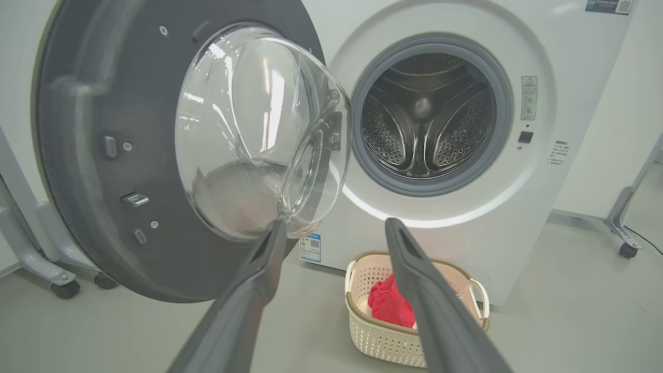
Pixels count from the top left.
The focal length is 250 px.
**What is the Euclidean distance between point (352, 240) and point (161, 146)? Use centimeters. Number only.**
51.9

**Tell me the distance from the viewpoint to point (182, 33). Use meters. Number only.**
0.201

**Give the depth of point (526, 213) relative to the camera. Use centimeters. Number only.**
53.3

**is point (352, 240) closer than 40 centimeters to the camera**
No.

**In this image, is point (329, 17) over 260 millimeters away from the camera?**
Yes.

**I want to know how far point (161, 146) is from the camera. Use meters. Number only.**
0.221

